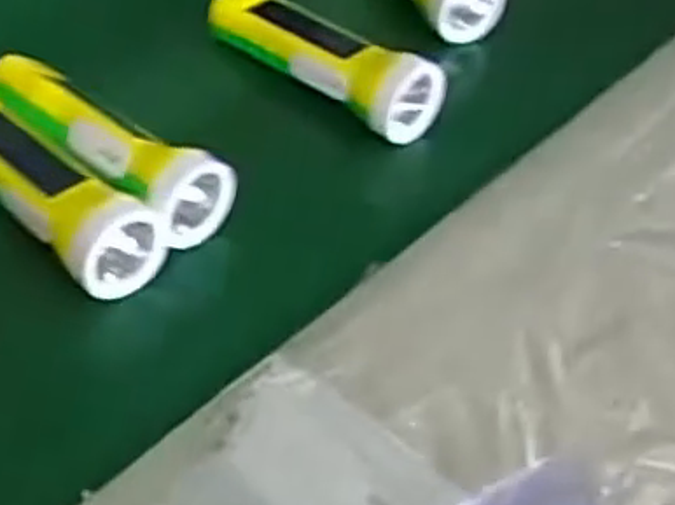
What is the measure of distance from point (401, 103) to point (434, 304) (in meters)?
0.15

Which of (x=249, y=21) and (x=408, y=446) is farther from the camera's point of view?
(x=249, y=21)

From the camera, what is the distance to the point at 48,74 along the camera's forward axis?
23.94 inches

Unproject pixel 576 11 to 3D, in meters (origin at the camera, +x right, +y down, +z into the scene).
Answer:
(0.184, -0.186, 0.819)

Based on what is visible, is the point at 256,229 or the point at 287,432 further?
the point at 256,229

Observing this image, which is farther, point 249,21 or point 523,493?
point 249,21

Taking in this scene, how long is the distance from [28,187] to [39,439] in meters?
0.14

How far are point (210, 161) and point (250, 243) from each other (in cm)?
10.3

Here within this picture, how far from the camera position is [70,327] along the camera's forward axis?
55.4cm

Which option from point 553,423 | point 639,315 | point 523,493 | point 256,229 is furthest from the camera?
point 256,229

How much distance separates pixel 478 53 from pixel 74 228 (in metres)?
0.39

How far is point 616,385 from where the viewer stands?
1.749 feet

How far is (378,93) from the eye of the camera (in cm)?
64.7

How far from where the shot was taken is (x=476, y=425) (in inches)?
19.95

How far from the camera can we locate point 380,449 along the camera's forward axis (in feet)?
1.60

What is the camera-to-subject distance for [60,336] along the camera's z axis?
0.55m

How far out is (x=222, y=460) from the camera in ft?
1.55

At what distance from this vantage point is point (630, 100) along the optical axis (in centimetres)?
71.6

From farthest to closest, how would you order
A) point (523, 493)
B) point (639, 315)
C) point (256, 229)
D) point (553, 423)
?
point (256, 229)
point (639, 315)
point (553, 423)
point (523, 493)

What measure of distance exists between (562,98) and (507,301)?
1.021ft

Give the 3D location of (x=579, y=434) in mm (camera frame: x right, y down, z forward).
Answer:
(119, 90, 509)

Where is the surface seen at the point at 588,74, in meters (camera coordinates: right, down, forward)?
(0.197, -0.140, 0.834)

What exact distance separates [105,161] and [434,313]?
201 millimetres
